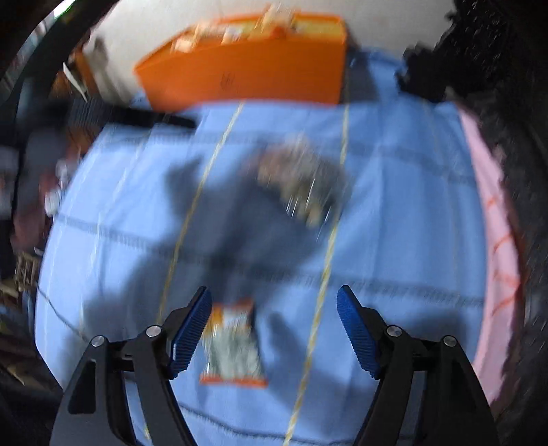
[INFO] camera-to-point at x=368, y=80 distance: 0.258 m
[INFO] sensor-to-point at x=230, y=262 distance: 0.181 m
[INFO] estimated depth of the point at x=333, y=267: 0.170 m
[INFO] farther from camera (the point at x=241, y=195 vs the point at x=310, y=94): The point at x=310, y=94
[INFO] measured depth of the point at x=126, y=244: 0.200 m
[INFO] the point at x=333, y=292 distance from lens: 0.163 m
